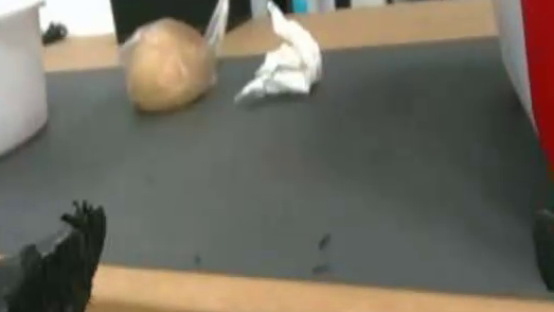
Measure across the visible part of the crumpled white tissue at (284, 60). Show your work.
Actual size: about 5.8 cm
Opposite edges: (264, 54), (321, 73)
Size in the image = sqrt((321 - 264)^2 + (73 - 54)^2) = 60 px
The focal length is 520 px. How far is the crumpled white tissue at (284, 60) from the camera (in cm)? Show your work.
Depth = focal length * actual size / size in the image = 520 * 5.8 / 60 = 50.3 cm
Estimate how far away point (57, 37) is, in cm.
102.6
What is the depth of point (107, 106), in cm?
55.2
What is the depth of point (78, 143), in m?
0.466
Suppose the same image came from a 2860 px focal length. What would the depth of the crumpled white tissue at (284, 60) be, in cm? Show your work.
Depth = focal length * actual size / size in the image = 2860 * 5.8 / 60 = 276.5 cm
